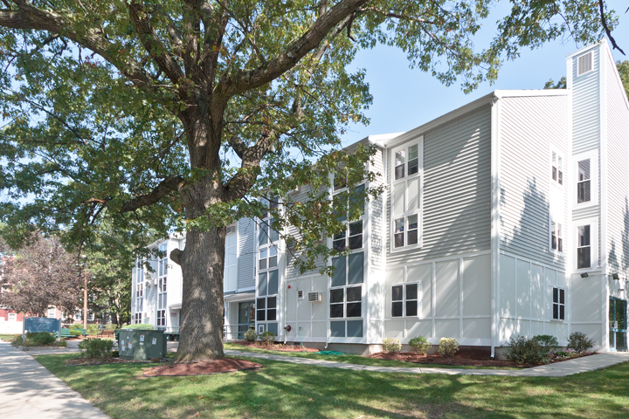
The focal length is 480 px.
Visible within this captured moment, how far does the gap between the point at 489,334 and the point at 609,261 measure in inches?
272

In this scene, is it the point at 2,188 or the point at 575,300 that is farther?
the point at 575,300

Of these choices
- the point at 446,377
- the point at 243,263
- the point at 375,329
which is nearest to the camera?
the point at 446,377

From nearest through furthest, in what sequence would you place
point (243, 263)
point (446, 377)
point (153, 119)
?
point (446, 377) < point (153, 119) < point (243, 263)

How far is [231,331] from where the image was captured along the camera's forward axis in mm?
29875

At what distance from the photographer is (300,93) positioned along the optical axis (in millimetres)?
13977

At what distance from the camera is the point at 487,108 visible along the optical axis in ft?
53.4

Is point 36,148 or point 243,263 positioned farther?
point 243,263

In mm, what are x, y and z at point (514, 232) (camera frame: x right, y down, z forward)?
(6586, 764, 15969)

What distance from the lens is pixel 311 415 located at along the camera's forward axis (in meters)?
7.12

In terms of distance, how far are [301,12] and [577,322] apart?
14.9 meters

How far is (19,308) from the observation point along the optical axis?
1356 inches

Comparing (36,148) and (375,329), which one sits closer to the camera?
(36,148)

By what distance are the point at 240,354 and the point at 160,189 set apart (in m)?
6.52

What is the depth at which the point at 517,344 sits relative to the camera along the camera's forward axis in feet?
46.3

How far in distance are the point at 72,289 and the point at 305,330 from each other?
22294 millimetres

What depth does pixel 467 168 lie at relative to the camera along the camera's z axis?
54.4 feet

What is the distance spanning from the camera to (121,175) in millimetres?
14242

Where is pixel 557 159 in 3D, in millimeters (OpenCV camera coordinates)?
(9543, -1970, 18984)

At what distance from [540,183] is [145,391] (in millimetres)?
15014

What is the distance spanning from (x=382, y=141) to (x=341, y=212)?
7.23 metres

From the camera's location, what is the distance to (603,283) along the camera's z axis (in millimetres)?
17484

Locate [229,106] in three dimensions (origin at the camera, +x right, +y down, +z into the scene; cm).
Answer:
(-259, -312, 1471)
